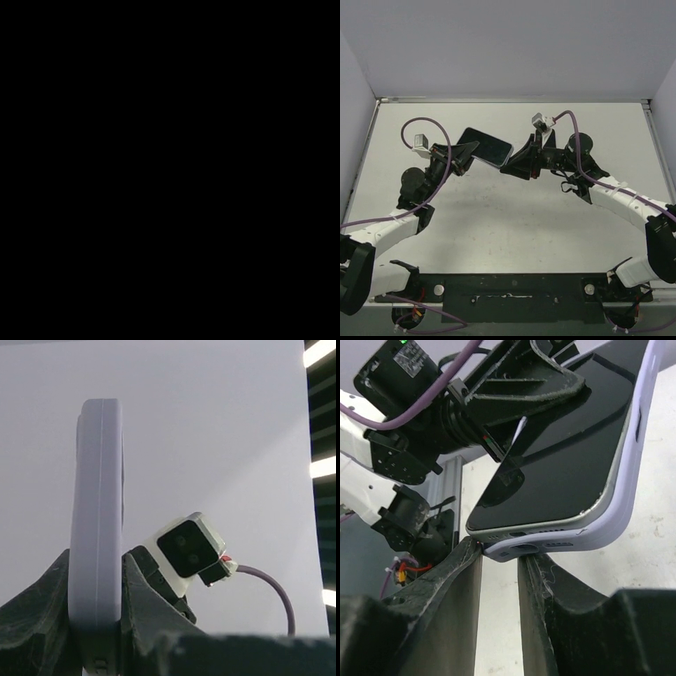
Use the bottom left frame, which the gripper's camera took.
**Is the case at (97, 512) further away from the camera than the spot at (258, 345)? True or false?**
False.

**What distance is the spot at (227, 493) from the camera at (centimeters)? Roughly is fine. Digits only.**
92

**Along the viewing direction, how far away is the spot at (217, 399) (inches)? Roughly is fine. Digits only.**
37

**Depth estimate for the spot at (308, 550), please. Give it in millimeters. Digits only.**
972

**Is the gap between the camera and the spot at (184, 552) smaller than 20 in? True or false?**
True.

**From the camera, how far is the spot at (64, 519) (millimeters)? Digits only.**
810

